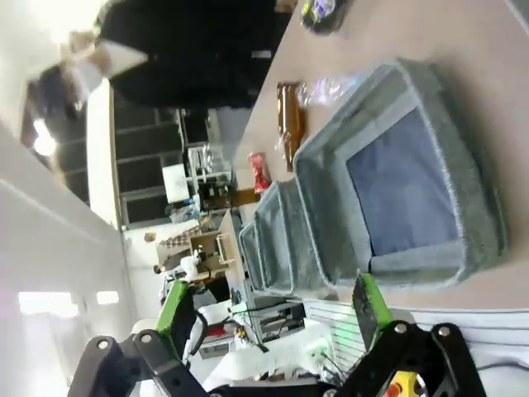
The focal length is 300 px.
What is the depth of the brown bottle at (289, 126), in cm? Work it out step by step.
Actual size ~ 5.5 cm
Opposite edges: (278, 127), (304, 126)
Apparent size = sqrt((304 - 278)**2 + (127 - 126)**2) = 26 px
Depth = focal length * actual size / apparent size = 300 * 5.5 / 26 = 63.5 cm
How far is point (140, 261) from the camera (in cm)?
586.2
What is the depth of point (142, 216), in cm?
634.1
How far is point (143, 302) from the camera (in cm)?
547.4
